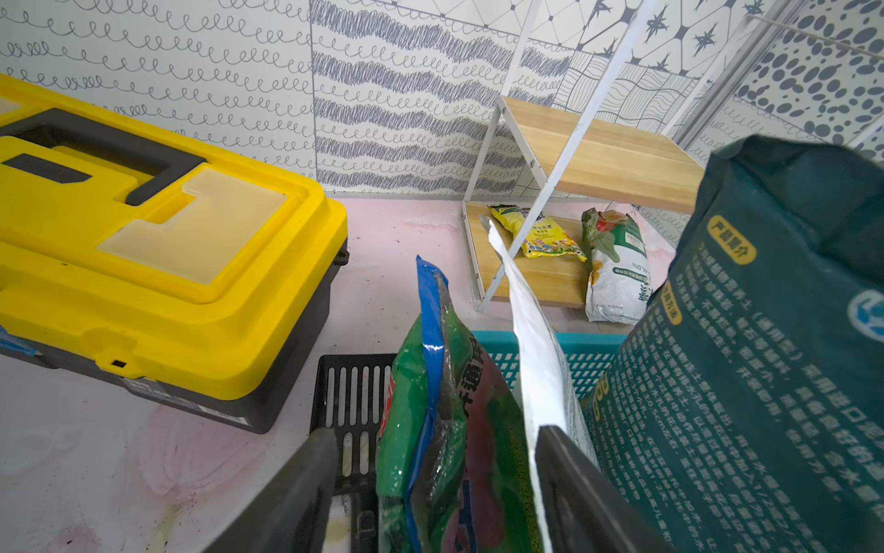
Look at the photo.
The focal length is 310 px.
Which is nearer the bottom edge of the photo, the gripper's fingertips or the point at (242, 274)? The gripper's fingertips are closer to the bottom edge than the point at (242, 274).
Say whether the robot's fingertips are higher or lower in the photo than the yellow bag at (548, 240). The robot's fingertips are lower in the photo.
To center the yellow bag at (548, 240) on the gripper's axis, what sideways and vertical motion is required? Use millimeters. The gripper should go 175 mm right and 93 mm down.
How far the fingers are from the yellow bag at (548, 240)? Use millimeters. Estimated at 439 mm.
